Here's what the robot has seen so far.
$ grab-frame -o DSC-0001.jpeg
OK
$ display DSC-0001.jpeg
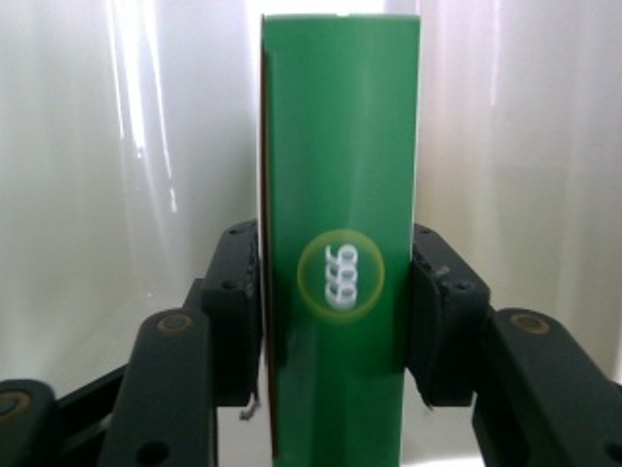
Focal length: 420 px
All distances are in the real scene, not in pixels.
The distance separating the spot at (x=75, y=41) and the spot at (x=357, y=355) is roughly 0.20 m.
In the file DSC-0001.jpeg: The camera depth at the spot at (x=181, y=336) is 0.07 m.
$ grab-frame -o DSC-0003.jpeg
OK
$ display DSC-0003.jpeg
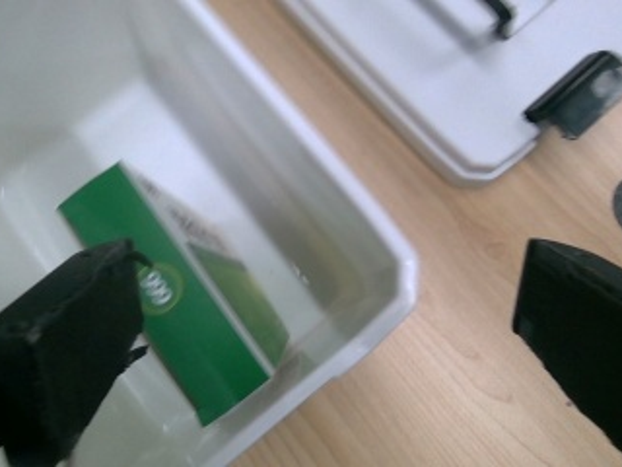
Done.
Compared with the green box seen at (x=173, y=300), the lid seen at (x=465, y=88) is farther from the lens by 0.14 m.
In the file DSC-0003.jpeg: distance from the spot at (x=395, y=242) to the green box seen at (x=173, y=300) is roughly 0.08 m
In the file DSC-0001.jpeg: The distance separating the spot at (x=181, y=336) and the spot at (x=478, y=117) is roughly 0.21 m.
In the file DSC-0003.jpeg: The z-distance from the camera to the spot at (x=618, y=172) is 0.31 m.
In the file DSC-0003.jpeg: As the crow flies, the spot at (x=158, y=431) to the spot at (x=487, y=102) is 0.30 m.
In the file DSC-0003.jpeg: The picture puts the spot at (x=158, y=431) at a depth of 0.26 m.
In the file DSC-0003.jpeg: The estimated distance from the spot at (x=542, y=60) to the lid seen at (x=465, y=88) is 0.06 m.
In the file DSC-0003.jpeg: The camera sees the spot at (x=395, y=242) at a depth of 0.16 m.
